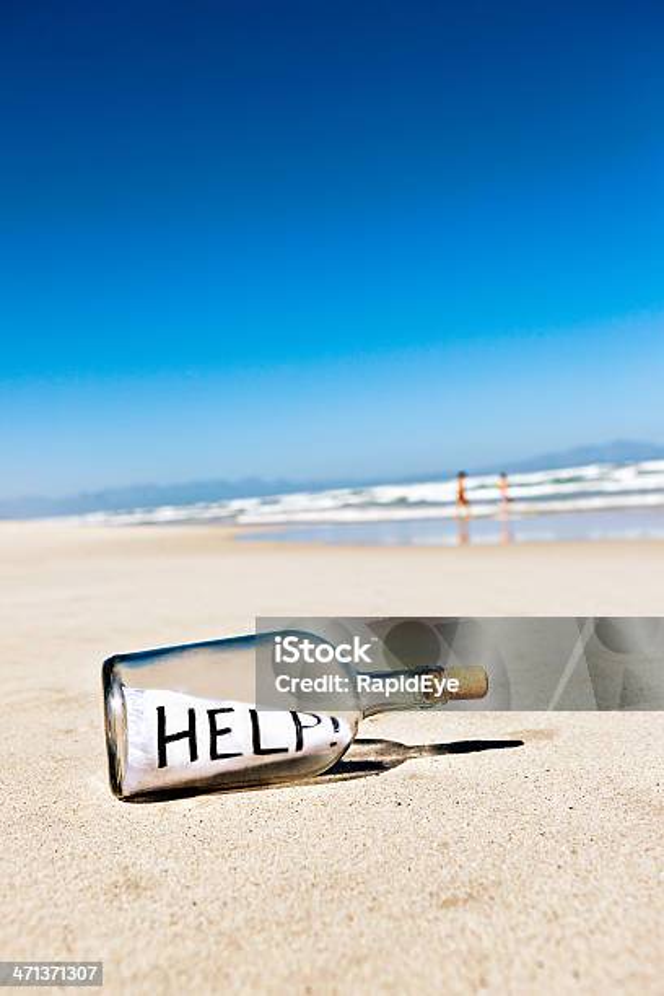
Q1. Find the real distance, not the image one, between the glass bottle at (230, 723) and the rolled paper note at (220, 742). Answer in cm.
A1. ~1.7 centimeters.

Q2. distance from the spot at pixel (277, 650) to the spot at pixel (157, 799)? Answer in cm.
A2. ~15.0 centimeters.

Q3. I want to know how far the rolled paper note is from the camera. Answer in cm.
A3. ~83.3 centimeters.

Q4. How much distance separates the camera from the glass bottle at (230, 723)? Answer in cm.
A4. ~83.3 centimeters.

